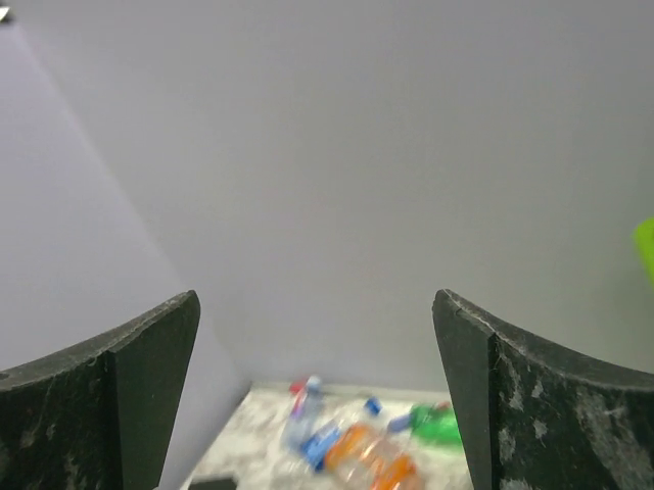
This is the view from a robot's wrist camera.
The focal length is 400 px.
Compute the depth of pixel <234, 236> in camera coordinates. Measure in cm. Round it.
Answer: Looks like 82 cm.
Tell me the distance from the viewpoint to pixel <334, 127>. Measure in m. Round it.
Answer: 0.60 m or so.
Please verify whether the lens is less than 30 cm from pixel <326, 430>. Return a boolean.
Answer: false
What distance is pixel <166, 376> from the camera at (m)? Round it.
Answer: Around 0.12 m.
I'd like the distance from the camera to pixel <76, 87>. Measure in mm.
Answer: Approximately 791 mm.
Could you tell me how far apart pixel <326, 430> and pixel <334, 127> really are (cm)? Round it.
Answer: The distance is about 55 cm.
